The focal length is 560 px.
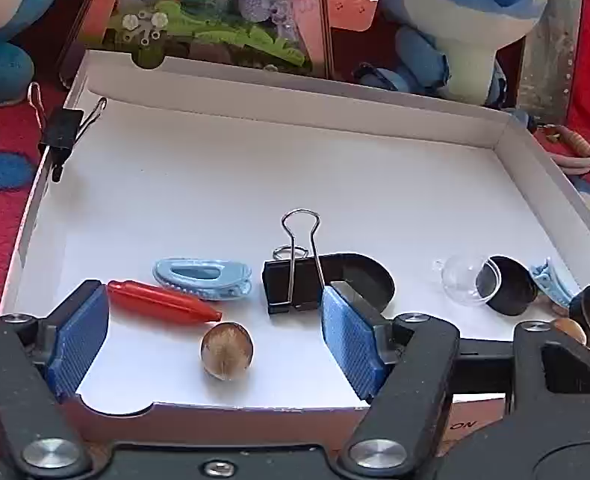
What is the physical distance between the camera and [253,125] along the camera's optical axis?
0.342m

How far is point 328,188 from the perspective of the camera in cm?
31.4

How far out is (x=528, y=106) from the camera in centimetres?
47.8

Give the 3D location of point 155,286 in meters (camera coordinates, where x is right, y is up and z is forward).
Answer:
(-0.054, -0.019, 0.213)

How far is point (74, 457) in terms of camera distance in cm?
5.9

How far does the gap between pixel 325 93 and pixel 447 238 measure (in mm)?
121

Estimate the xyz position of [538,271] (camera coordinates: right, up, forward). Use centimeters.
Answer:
(13.5, -2.1, 28.9)

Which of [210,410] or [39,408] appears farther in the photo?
[210,410]

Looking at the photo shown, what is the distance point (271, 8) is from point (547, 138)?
11.28 inches

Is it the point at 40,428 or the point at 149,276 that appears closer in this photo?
the point at 40,428

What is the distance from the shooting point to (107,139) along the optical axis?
0.290 metres

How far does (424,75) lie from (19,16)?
27.1 centimetres

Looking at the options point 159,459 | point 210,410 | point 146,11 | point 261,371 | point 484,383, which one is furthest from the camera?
point 146,11

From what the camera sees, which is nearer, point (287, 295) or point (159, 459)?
point (159, 459)

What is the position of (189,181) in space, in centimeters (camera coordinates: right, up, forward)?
(-5.4, 3.0, 28.4)

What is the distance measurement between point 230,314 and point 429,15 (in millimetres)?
249

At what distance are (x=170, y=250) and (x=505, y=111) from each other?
0.271 meters

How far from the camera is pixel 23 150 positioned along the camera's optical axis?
0.873ft

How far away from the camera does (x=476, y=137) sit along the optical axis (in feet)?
1.282

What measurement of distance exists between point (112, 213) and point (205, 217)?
0.147 ft

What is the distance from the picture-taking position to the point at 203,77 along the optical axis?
32.5 cm

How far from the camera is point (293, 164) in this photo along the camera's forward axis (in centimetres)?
32.1

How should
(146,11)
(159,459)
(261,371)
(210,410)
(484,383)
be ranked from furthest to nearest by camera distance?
1. (146,11)
2. (261,371)
3. (210,410)
4. (484,383)
5. (159,459)
